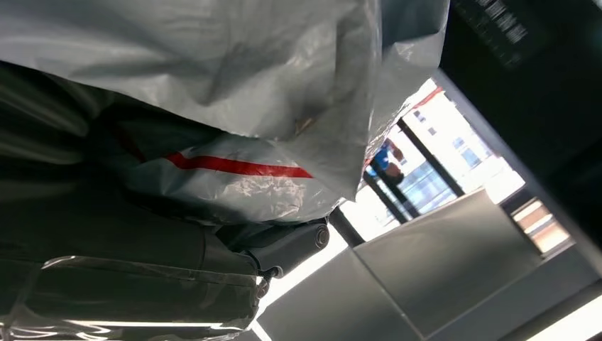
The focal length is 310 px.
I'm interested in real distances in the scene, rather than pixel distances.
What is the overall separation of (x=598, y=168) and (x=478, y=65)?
0.502 feet

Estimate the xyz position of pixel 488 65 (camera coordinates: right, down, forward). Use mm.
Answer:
(189, -109, 303)

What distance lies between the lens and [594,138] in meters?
0.294

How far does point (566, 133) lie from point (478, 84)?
0.317ft

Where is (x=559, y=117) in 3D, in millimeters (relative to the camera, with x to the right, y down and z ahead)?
(255, -56, 297)

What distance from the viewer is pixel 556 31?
0.290 meters

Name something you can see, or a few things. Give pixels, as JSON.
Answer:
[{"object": "package", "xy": [234, 86]}]

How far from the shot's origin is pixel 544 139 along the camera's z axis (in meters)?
0.302

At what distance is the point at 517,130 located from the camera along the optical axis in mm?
306

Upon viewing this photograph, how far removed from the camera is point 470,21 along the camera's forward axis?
0.989ft

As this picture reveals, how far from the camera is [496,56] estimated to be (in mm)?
301

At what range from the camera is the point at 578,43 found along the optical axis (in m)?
0.288

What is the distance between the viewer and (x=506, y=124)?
0.307 m

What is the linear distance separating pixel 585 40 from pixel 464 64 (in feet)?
0.345

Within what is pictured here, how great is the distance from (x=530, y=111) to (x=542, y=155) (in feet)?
0.151
